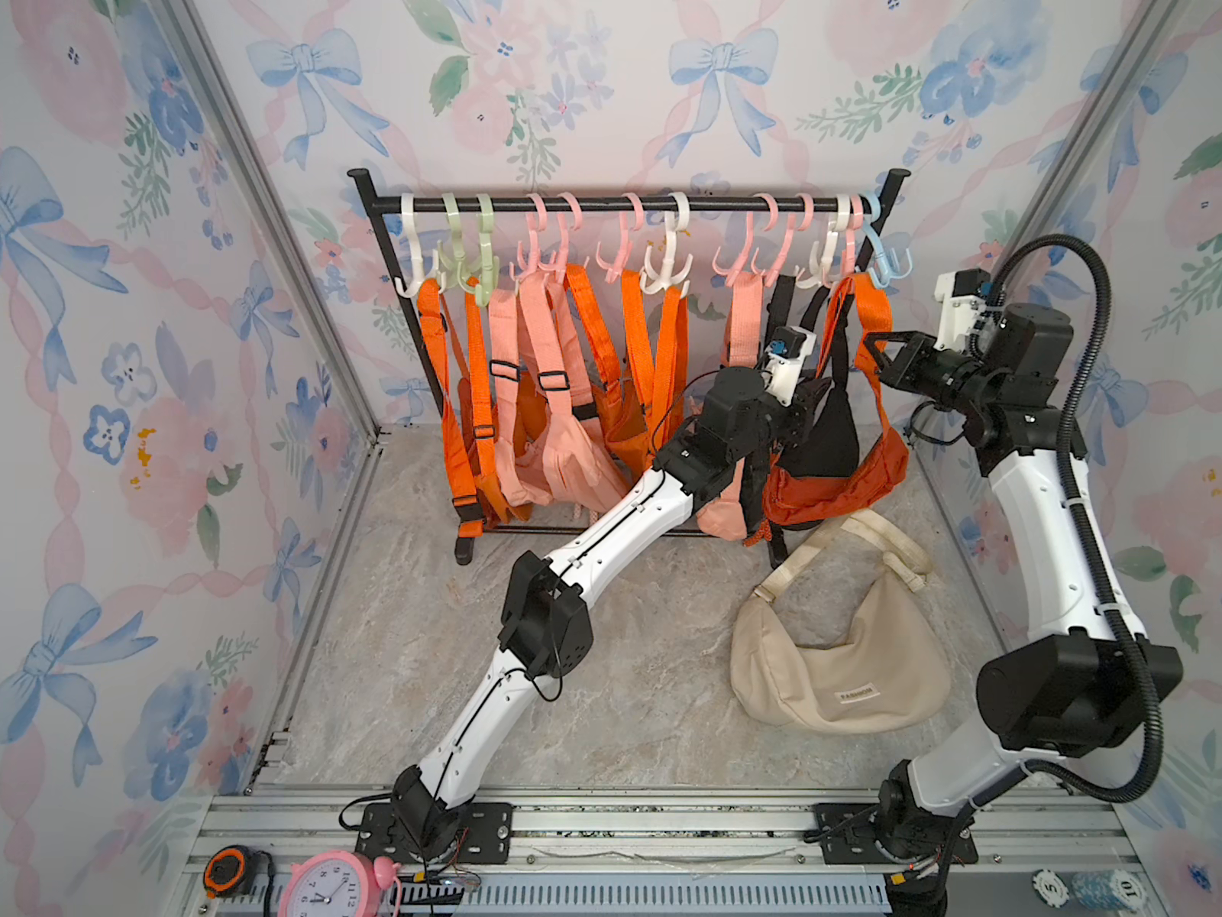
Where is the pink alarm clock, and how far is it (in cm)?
(323, 882), 70.0 cm
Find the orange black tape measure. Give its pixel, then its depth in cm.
(228, 870), 70.5 cm
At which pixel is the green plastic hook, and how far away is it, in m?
(473, 267), 0.778 m
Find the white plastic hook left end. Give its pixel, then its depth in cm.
(422, 282), 75.6 cm
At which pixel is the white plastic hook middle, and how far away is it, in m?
(678, 213), 0.668 m
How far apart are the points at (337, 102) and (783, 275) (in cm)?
66.2
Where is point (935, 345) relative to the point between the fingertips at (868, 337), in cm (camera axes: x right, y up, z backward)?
3.6, -3.3, 9.2
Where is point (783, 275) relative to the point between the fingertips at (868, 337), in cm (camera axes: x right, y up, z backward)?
-11.4, 7.9, 0.6
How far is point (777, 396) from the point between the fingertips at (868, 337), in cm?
15.9
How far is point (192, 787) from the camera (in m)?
0.748
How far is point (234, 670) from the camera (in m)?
0.828
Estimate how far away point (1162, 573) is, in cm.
70.7
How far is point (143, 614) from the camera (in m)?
0.652
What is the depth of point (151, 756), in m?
0.670
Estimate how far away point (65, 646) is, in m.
0.558
